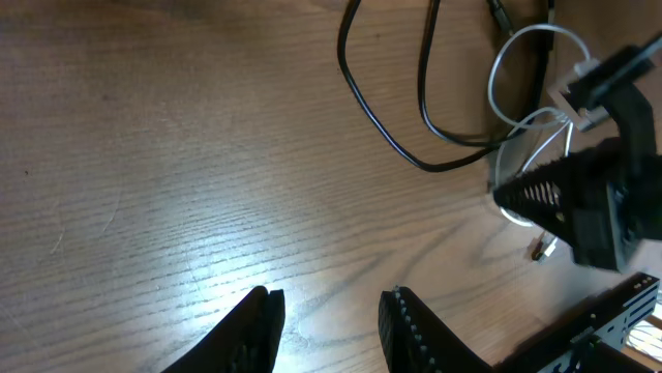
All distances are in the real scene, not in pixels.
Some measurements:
Question: how far the point at (435, 37) from the point at (200, 73)
No need to be exact. Answer in a sentence.
Answer: As the crow flies, the point at (435, 37) to the point at (200, 73) is 17 cm.

Question: How far off is the point at (435, 37) from whoever took this picture? No need to be exact. Answer in a sentence.
Answer: From where the picture was taken, the point at (435, 37) is about 25 cm away.

Question: Can you tell if the point at (620, 76) is more than 40 cm away from the camera?
Answer: no

Question: What's the camera's distance to the point at (236, 66)? No need to be exact. Answer in a sentence.
Answer: The z-distance from the camera to the point at (236, 66) is 19 cm.

